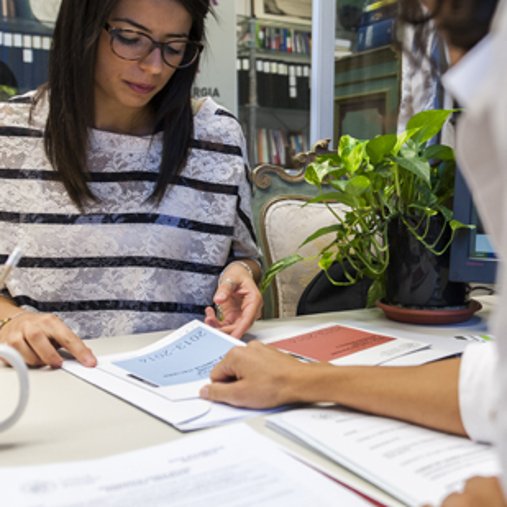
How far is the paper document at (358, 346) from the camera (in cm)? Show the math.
Endpoints: (271, 341), (413, 351)
True size: about 23.0 cm
Size in pixels = sqrt((413 - 271)^2 + (351 - 341)^2) = 142 px
Focal length: about 650 px
Distance from the camera = focal length * true size / size in pixels = 650 * 23.0 / 142 = 105.3 cm
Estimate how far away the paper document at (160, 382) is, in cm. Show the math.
Endpoints: (86, 381), (240, 340)
True size: about 21.5 cm
Size in pixels = sqrt((240 - 86)^2 + (381 - 340)^2) = 159 px
Distance from the camera = focal length * true size / size in pixels = 650 * 21.5 / 159 = 87.9 cm
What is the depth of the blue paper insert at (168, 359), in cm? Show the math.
Endpoints: (112, 363), (235, 341)
True size: about 18.1 cm
Size in pixels = sqrt((235 - 112)^2 + (363 - 341)^2) = 125 px
Distance from the camera = focal length * true size / size in pixels = 650 * 18.1 / 125 = 94.1 cm
